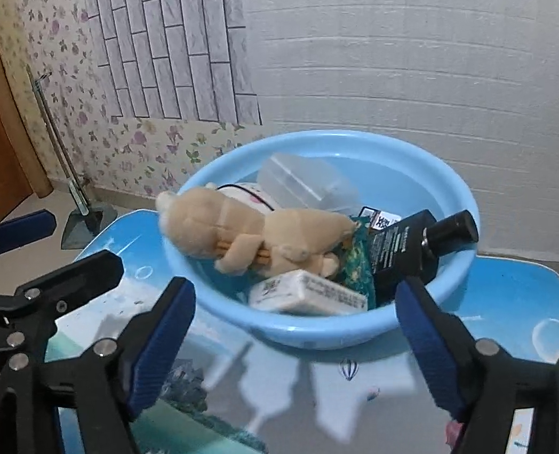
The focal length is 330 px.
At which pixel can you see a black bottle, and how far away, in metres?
(412,249), 0.198 metres

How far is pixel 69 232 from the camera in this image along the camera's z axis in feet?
4.22

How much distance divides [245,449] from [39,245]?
1.64 meters

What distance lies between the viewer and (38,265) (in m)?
1.22

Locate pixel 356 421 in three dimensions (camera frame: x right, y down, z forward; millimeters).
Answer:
(53, 142, 202)

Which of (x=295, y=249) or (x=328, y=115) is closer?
(x=295, y=249)

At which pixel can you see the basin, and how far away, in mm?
(460, 196), 236 mm

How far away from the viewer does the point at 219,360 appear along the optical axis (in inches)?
10.09

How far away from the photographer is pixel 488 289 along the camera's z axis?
0.880 feet

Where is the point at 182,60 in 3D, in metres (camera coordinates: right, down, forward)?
(-0.289, -0.474, 0.828)

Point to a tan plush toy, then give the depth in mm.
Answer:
[246,231], 187 mm

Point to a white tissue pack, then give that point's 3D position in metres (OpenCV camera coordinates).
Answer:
(308,293), at (0.015, 0.036, 0.175)

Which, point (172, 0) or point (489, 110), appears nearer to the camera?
point (489, 110)

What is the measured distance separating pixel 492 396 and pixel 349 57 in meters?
0.76

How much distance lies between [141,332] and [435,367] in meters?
0.08

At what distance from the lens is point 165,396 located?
0.23 meters

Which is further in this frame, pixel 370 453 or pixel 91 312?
pixel 91 312

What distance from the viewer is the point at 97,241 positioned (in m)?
0.40

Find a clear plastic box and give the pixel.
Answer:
(300, 180)

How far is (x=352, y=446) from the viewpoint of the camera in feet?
0.61

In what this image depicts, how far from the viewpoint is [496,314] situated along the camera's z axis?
24.5cm

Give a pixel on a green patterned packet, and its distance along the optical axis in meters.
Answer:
(356, 263), 0.218 meters

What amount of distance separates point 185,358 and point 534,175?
86.5 centimetres
